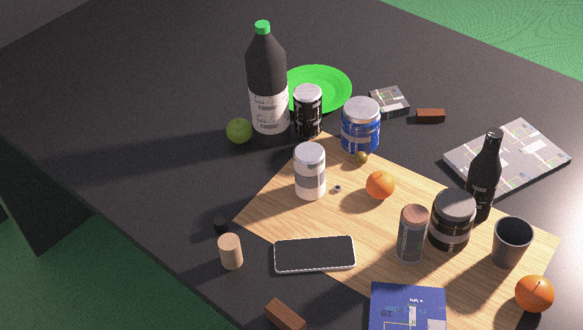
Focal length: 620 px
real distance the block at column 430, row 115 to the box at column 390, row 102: 0.3 feet
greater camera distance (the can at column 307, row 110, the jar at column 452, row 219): the can
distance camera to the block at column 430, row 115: 4.9 feet
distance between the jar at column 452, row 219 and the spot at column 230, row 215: 1.5 feet
